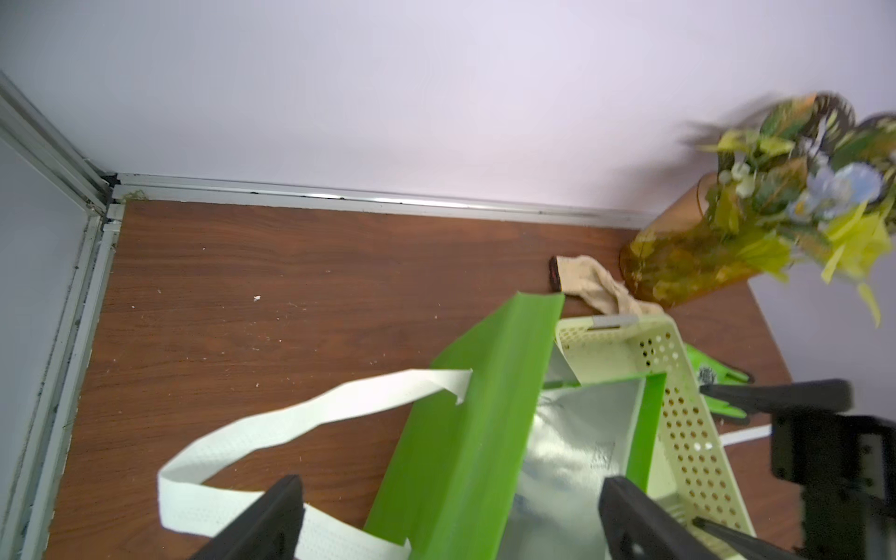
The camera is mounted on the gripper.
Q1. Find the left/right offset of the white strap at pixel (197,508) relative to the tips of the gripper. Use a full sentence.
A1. I need to move sideways to line up with the white strap at pixel (197,508), and the move is 12.3 centimeters to the left.

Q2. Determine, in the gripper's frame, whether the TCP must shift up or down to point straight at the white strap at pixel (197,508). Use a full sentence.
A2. To aim directly at the white strap at pixel (197,508), the end effector must shift, in its own frame, down.

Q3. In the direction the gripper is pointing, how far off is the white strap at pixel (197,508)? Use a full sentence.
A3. Moving straight along its axis, the tool tip reaches the level of the white strap at pixel (197,508) after 3.2 centimeters.

